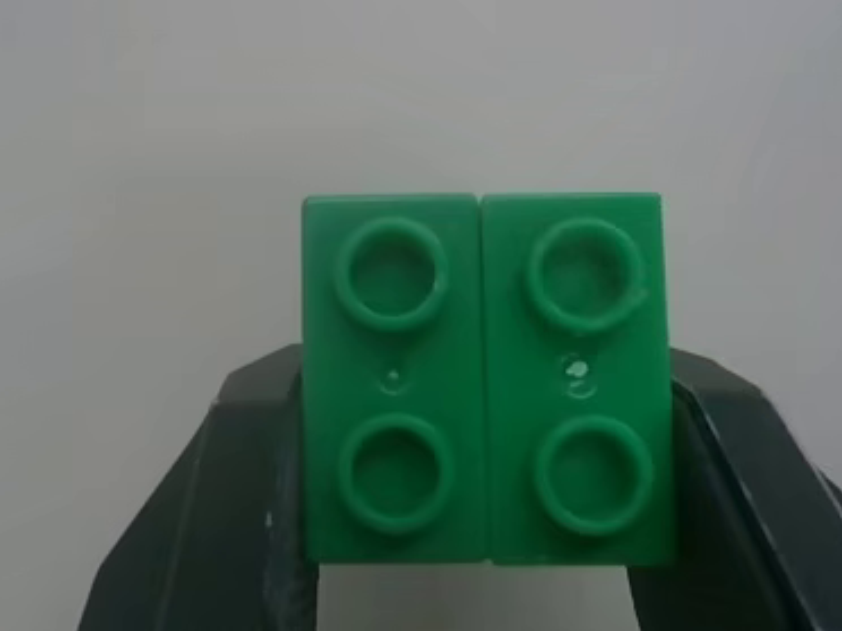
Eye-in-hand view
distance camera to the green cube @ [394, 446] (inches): 3.1
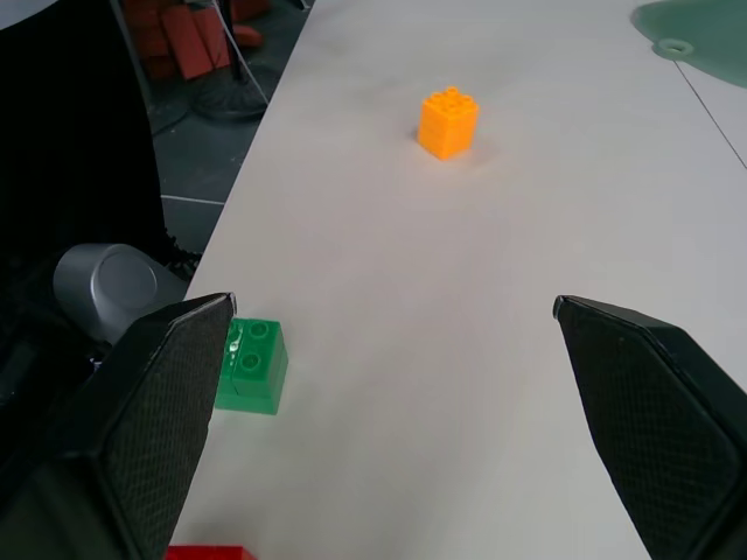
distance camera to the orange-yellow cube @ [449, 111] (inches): 13.4
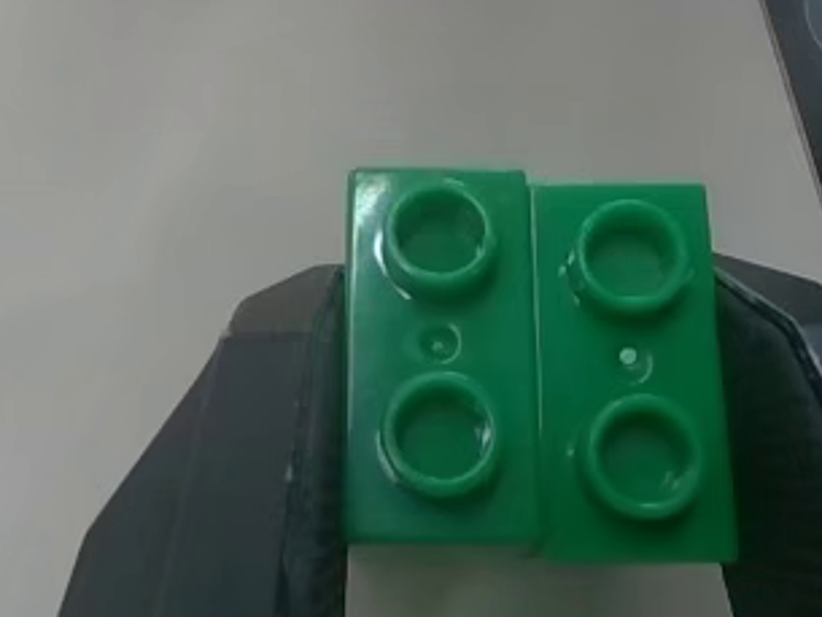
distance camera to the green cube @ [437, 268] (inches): 3.6
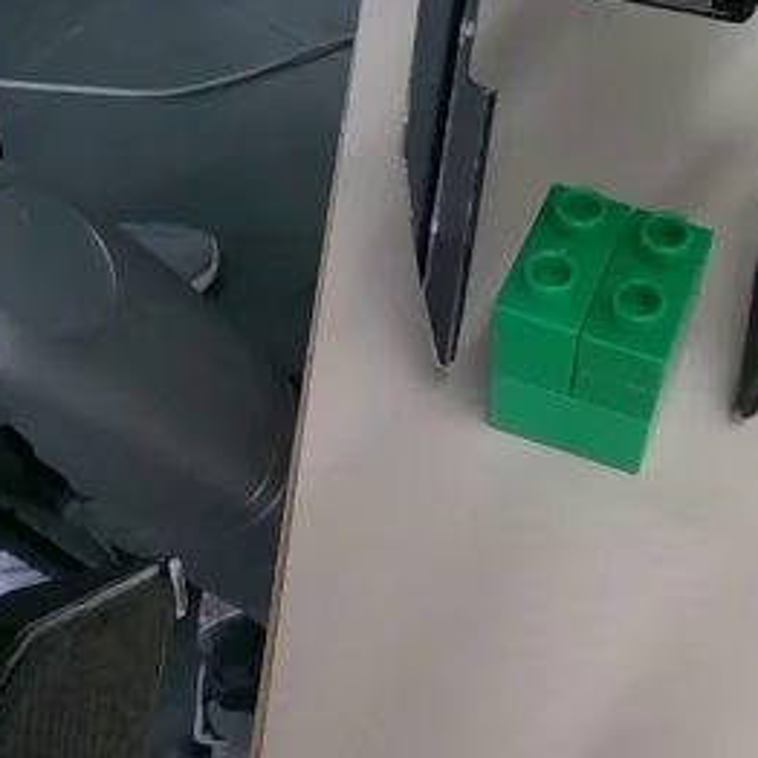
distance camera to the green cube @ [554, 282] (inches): 8.5
